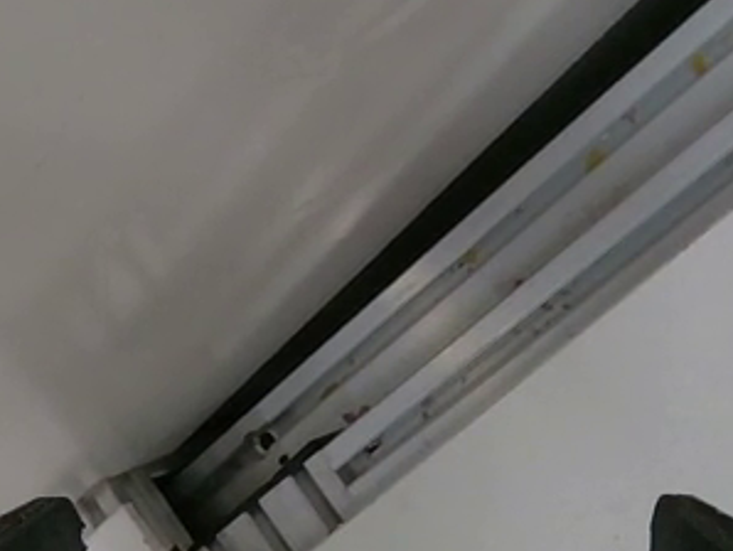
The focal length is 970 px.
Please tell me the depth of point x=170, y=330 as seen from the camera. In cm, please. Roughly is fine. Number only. 36
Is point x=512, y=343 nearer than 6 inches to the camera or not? nope
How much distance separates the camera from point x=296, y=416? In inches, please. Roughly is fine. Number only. 17
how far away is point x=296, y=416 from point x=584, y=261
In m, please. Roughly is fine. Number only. 0.15
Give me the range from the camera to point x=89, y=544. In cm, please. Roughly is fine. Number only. 43
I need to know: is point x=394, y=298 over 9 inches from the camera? yep
